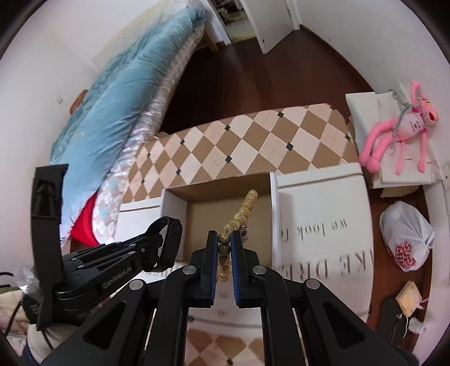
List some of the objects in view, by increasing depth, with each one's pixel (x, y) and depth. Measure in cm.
1. open cardboard box: [200, 208], 31.9 cm
2. blue blanket: [95, 134], 40.6 cm
3. red cushion: [82, 231], 41.5 cm

